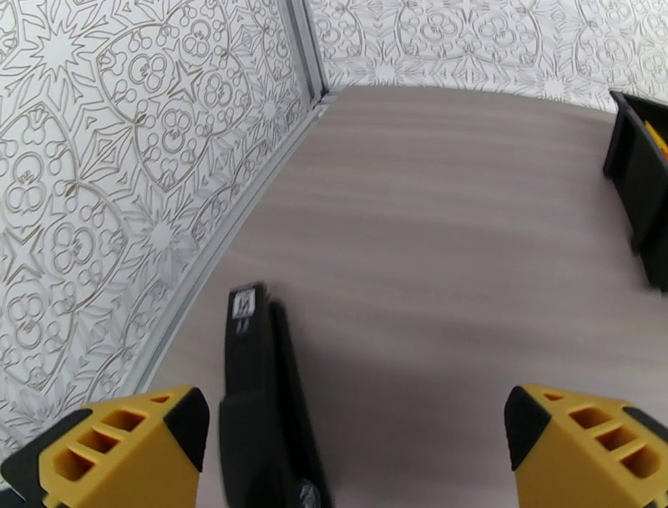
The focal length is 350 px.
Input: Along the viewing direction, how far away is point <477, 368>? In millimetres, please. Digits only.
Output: 180
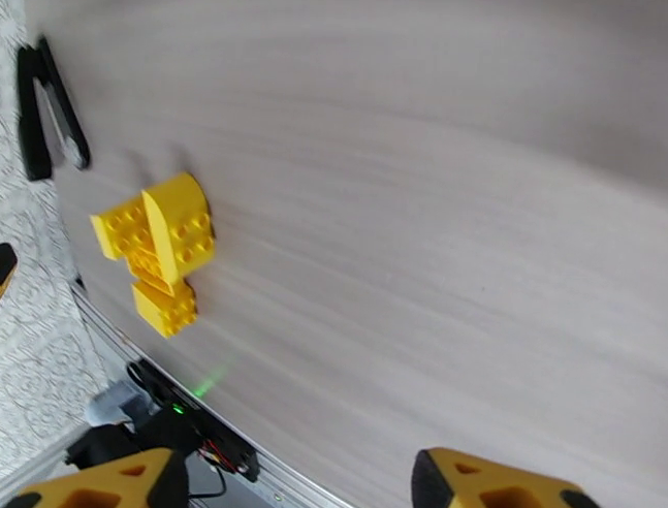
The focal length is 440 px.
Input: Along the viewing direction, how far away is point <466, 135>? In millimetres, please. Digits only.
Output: 141
